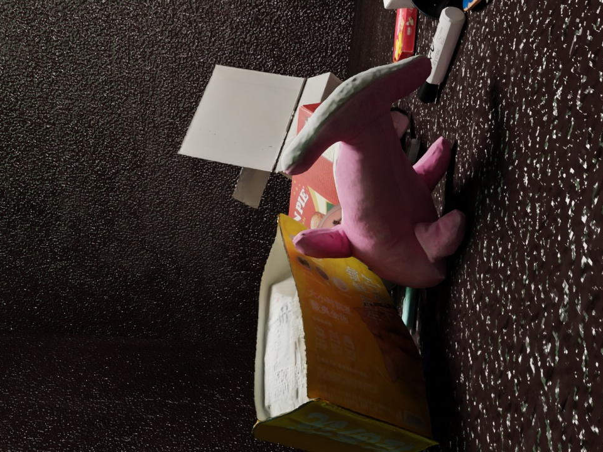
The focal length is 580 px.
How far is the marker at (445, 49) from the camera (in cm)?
63.2
